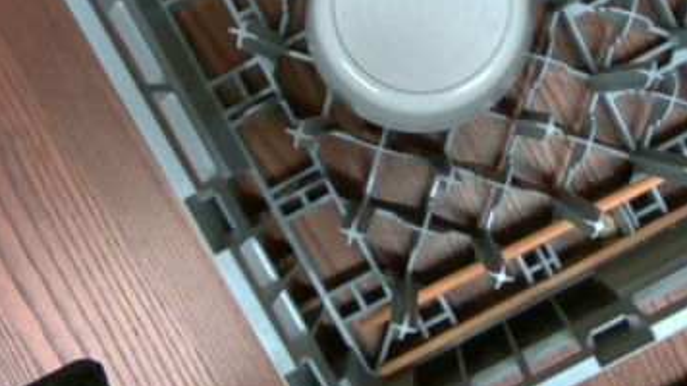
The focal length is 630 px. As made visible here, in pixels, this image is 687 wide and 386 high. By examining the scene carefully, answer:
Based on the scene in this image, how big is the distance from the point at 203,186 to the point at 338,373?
131 millimetres

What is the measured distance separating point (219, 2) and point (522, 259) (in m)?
0.235

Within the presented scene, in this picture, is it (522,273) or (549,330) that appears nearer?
(549,330)

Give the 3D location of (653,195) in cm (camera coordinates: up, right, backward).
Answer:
(-0.2, 18.4, -35.3)

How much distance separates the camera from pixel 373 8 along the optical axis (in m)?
0.280

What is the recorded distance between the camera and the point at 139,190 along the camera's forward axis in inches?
15.94

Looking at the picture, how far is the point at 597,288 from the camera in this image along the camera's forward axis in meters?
0.345

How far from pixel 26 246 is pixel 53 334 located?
0.195ft

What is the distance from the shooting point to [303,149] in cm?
38.1

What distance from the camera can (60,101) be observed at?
0.402 metres

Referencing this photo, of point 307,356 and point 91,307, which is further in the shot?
point 91,307

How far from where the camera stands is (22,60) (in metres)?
0.401

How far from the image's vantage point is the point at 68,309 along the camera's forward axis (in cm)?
42.2

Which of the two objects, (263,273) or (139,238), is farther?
(139,238)

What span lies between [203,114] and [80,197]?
0.113 metres

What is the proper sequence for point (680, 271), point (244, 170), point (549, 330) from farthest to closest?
point (244, 170) > point (549, 330) > point (680, 271)

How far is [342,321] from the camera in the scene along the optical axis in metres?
0.385

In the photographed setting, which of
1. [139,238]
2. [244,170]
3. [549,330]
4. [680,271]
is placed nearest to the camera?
[680,271]

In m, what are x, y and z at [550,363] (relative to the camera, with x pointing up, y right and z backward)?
(-0.086, 0.105, -0.308)

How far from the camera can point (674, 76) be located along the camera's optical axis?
34.4 centimetres

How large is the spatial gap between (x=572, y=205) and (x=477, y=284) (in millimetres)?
76

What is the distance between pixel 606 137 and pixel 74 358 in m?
0.362

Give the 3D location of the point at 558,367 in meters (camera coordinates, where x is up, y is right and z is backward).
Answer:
(-0.084, 0.103, -0.292)
